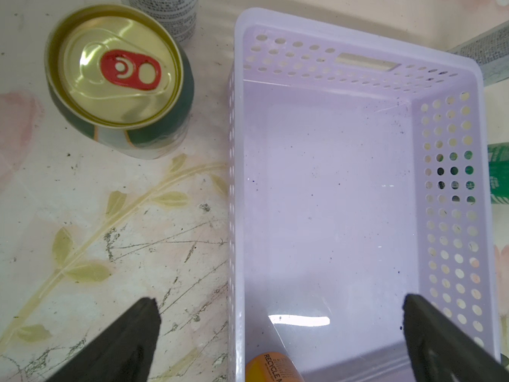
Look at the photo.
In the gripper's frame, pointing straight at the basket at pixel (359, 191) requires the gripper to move down.
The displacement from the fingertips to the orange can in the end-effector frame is 1 cm left, 15 cm down and 5 cm forward.
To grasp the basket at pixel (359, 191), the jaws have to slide right.
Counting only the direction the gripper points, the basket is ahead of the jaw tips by 19 cm.
